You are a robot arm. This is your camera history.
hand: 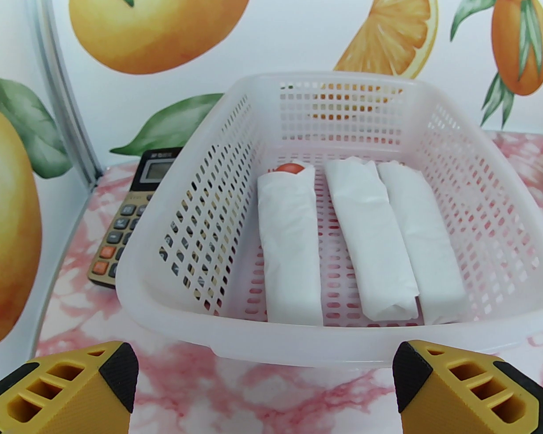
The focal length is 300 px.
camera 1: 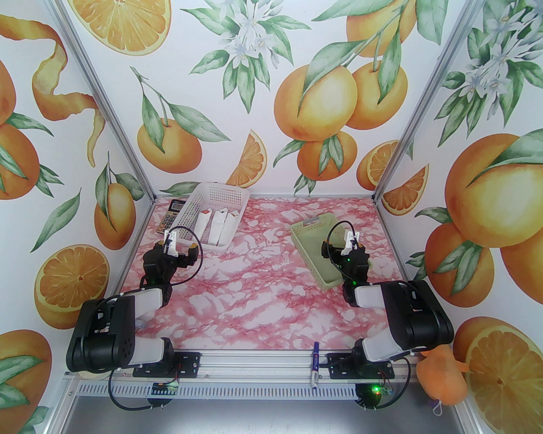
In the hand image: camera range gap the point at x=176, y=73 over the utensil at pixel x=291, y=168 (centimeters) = 7.6
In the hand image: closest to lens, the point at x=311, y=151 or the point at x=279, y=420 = point at x=279, y=420
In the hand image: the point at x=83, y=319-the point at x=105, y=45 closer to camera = point at x=83, y=319
